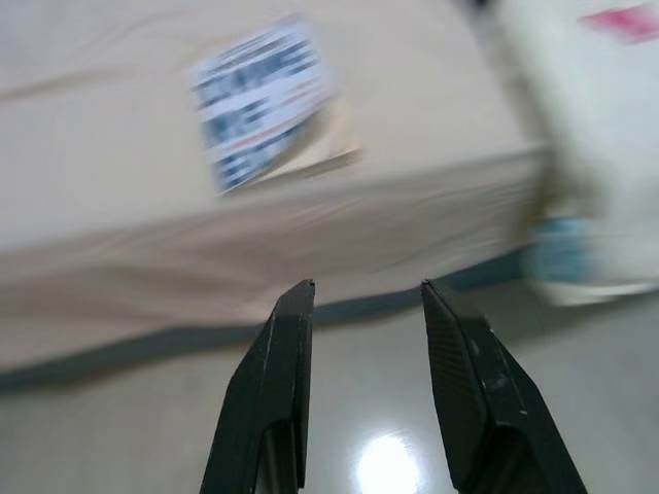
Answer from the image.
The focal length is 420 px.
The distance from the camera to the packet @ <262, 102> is 0.47 m.
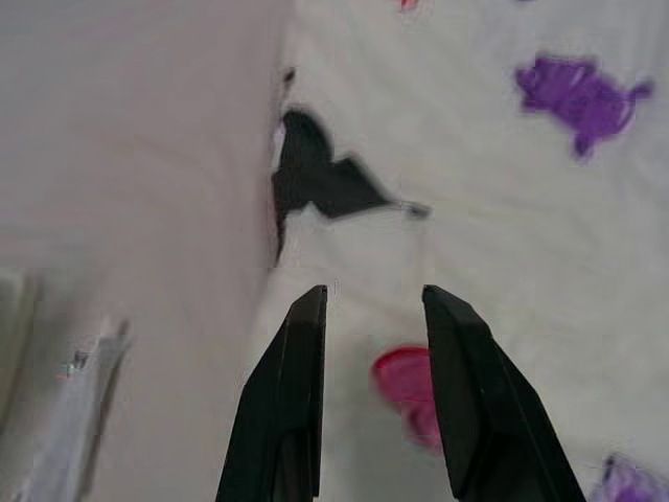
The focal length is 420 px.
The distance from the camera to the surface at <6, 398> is 0.34 m.
